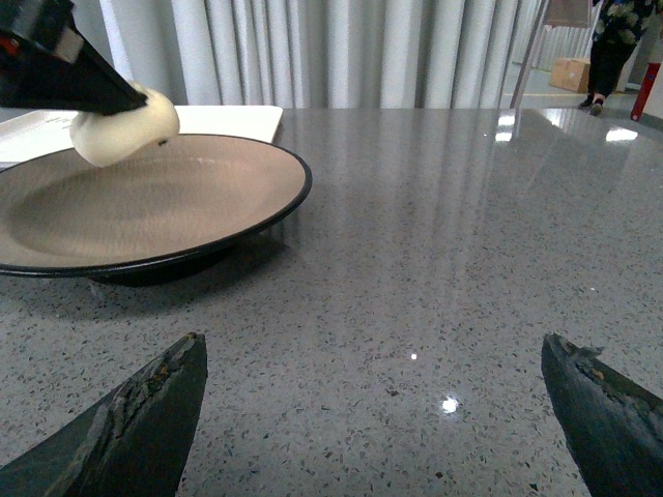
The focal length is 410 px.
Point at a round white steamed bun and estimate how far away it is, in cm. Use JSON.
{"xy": [105, 140], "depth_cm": 28.0}
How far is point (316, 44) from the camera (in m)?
0.680
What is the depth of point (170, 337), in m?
0.216
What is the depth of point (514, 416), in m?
0.172
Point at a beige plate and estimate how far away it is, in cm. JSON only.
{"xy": [176, 202], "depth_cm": 32.4}
